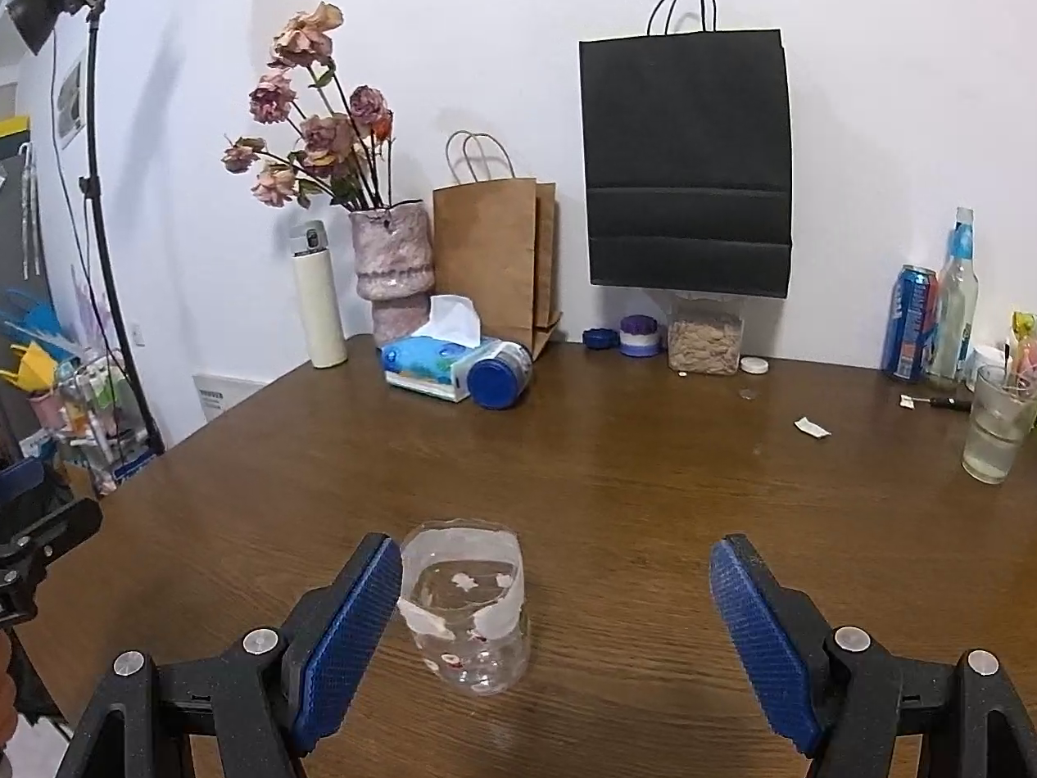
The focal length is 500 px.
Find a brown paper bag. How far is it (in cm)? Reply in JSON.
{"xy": [492, 229], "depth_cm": 69.2}
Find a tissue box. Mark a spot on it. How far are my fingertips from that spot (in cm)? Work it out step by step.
Where the fingertips would meet: at (560, 540), depth ≈ 12.9 cm
Tissue box: at (429, 366), depth ≈ 61.3 cm
Ahead = object depth - fingertip depth = 61.3 - 12.9 = 48.4 cm
Right of the fingertips ≈ -15.9 cm
Down from the fingertips ≈ -8.1 cm
Total distance = √(ahead² + right² + down²) = √(48.4² + (-15.9)² + (-8.1)²) = 51.6 cm
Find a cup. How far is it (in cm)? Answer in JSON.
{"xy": [479, 576], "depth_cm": 25.1}
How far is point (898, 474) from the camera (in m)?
0.42
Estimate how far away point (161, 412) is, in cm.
140.9
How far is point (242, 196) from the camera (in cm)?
90.3
